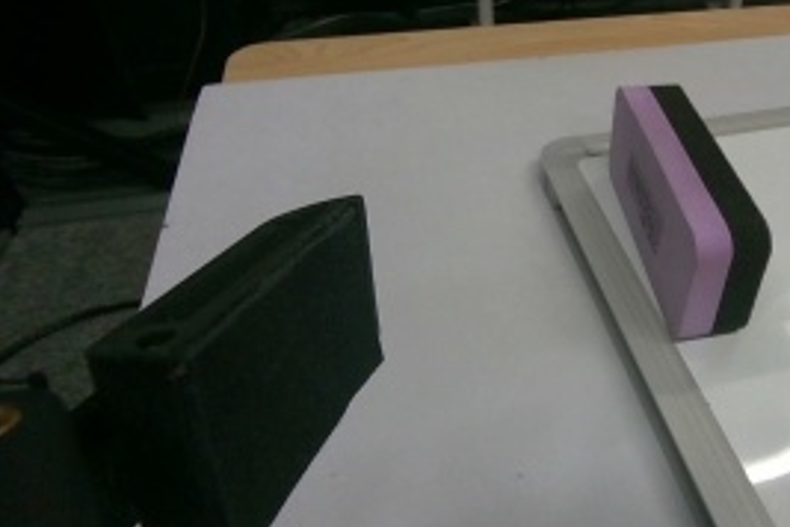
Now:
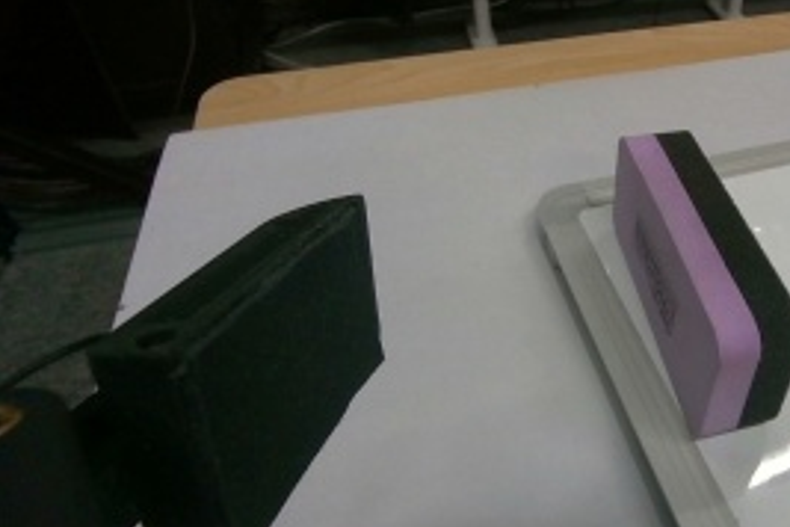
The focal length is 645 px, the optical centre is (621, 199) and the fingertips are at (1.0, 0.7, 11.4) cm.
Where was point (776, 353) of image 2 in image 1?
[746, 257]
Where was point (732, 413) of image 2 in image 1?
[707, 315]
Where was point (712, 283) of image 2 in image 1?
[693, 200]
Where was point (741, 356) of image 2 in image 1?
[715, 257]
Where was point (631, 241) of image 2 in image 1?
[624, 177]
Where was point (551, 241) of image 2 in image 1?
[553, 183]
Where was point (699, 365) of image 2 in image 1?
[679, 271]
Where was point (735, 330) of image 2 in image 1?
[711, 234]
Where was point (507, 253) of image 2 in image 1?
[512, 197]
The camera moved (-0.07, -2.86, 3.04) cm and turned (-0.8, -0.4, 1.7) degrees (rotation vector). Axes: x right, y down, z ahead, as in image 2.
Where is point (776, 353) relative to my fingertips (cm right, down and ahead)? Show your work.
Same point in image 1: (746, 257)
Lens distortion: small
With the camera's turn undone = (746, 257) rotated by (0.8, 0.4, -1.7) degrees = (752, 244)
Parallax in y = 244 - 353 = -109 px
Pixels from centre = 244 - 199 = 45 px
Depth = (focal length × move down - pixels from centre × move ahead) / parallax = (645 × (-2.86) - 45 × 3.04) / (-109) = (-1844.7 - 136.8) / (-109) = -1981.5 / (-109) = 18.2 cm
Right of the camera = (x - centre x) × depth / focal length = (776 - 621) × 18.2 / 645 = 4.4 cm
Down from the camera = (y - centre y) × depth / focal length = (353 - 199) × 18.2 / 645 = 4.3 cm
From the fingertips = (right, down, depth) - fingertips = (4.4, 4.3, 18.2) - (1.0, 0.7, 11.4) = (3.4, 3.6, 6.8) cm
If I closed now, would that point be between the fingertips? no
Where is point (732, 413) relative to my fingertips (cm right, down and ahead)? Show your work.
Same point in image 1: (707, 315)
Lens distortion: small
With the camera's turn undone = (707, 315) rotated by (0.8, 0.4, -1.7) degrees = (715, 303)
Parallax in y = 303 - 413 = -110 px
Pixels from centre = 303 - 199 = 104 px
Depth = (focal length × move down - pixels from centre × move ahead) / parallax = (645 × (-2.86) - 104 × 3.04) / (-110) = (-1844.7 - 316.16) / (-110) = -2160.86 / (-110) = 19.6 cm
Right of the camera = (x - centre x) × depth / focal length = (732 - 621) × 19.6 / 645 = 3.4 cm
Down from the camera = (y - centre y) × depth / focal length = (413 - 199) × 19.6 / 645 = 6.5 cm
From the fingertips = (right, down, depth) - fingertips = (3.4, 6.5, 19.6) - (1.0, 0.7, 11.4) = (2.4, 5.8, 8.2) cm
If I closed now, would that point be between the fingertips? no
